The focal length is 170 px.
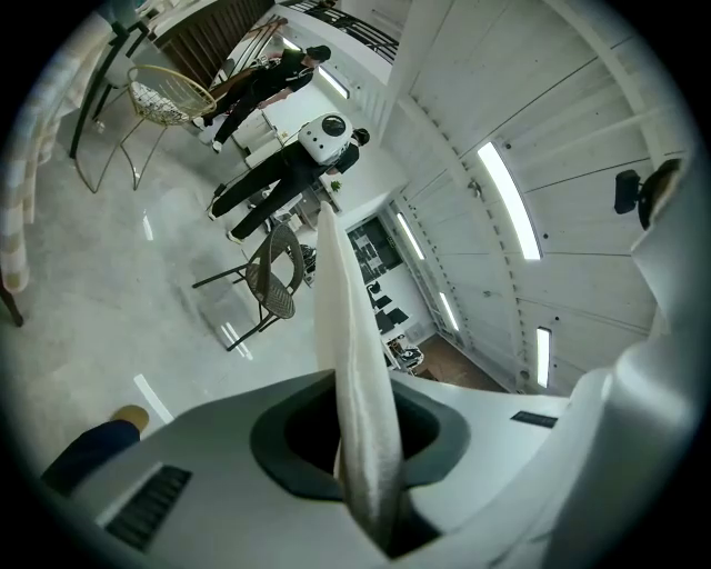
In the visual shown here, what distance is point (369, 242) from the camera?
179.78 inches

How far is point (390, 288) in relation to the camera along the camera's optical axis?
467.4 cm

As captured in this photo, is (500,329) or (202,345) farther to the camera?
(500,329)

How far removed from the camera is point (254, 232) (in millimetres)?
1903

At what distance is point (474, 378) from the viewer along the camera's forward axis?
3.174 metres

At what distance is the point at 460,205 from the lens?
80.10 inches

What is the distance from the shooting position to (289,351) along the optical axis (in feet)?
4.250

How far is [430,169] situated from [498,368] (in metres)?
4.420

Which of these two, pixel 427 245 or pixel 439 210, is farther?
pixel 427 245

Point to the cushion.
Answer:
(344,367)

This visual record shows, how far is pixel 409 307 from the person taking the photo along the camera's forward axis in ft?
15.932

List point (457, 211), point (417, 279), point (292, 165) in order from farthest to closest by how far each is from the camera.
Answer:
1. point (417, 279)
2. point (457, 211)
3. point (292, 165)

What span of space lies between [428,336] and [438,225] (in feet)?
12.342

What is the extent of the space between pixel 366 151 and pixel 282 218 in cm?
189.7

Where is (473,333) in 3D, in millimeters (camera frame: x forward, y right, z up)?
(3579, 3022, -1335)

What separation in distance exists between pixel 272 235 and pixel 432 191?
2.697 meters

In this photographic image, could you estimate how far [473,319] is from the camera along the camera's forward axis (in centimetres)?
329.4

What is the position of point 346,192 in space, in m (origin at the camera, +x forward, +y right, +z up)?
(2.601, -0.123, 1.472)
